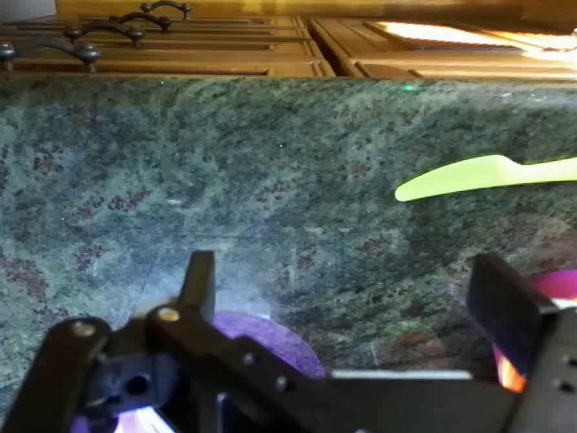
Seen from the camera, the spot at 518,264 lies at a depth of 37 centimetres.
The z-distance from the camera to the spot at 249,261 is 36 centimetres.
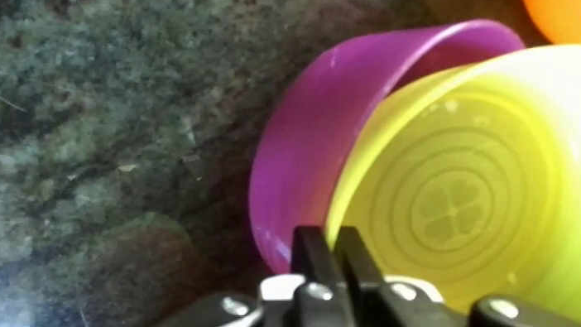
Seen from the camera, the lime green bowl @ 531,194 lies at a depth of 23 centimetres.
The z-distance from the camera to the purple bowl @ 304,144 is 20 centimetres.
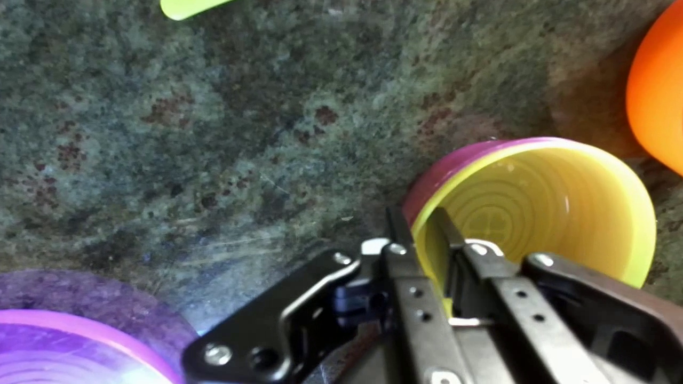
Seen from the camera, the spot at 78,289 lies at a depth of 21 centimetres.
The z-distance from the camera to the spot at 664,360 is 9 centimetres.
